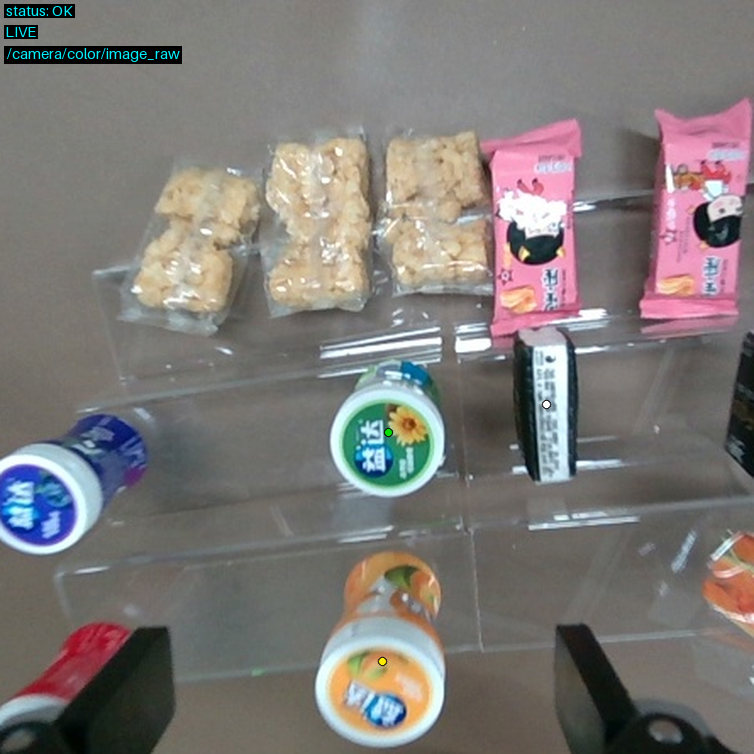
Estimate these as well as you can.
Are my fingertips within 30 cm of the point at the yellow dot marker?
yes
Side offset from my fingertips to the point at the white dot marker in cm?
For the point at the white dot marker: 7.9 cm to the right.
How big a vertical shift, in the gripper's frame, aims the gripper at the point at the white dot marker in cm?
Looks like 3.1 cm up.
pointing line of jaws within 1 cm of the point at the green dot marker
no
